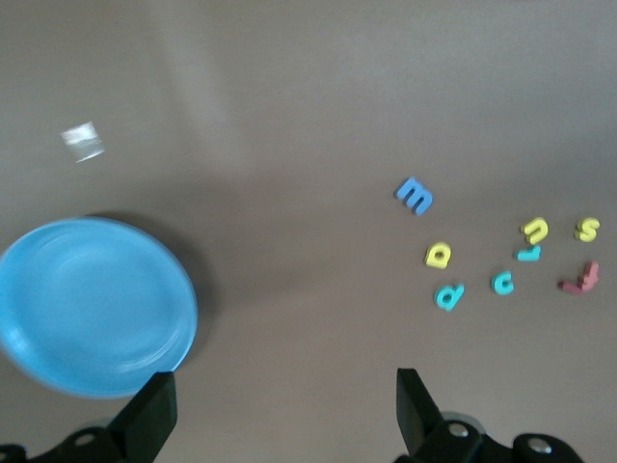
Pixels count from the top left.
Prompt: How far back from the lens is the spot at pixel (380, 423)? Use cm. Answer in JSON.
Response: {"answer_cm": 47.3}

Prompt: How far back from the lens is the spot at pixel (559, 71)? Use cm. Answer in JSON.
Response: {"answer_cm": 37.1}

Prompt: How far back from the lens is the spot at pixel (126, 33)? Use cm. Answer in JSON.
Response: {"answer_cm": 33.2}

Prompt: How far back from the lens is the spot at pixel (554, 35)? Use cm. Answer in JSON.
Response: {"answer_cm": 36.1}

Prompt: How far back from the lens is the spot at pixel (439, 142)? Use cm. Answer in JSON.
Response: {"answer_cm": 38.0}

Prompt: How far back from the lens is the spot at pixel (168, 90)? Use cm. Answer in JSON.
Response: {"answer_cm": 34.8}

